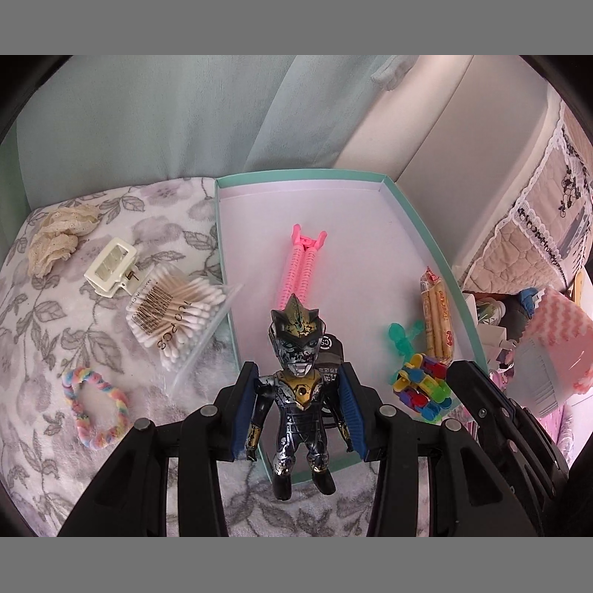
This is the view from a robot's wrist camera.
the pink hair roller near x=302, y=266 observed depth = 18.9cm
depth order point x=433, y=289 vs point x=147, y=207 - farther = point x=147, y=207
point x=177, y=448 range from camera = 6.3cm
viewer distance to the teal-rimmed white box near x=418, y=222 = 23.6cm
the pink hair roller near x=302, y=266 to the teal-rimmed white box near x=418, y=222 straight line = 16.9cm
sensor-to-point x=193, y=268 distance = 20.0cm
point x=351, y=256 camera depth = 22.6cm
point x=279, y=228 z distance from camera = 22.8cm
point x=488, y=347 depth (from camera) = 21.8cm
